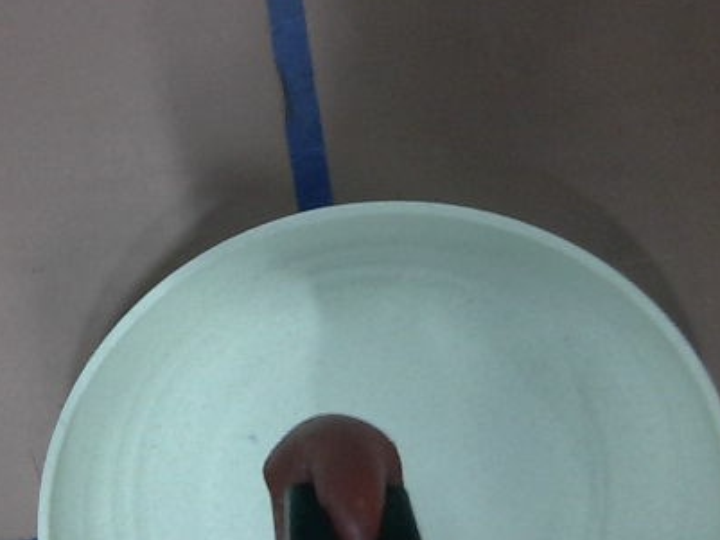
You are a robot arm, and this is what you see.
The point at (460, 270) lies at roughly 9.5 inches from the camera.
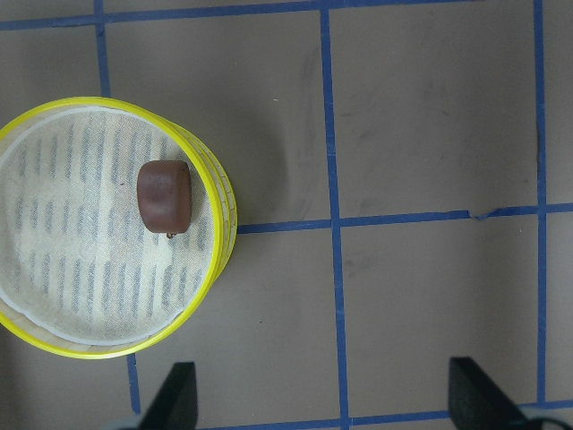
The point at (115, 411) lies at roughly 19.1 inches from the camera.
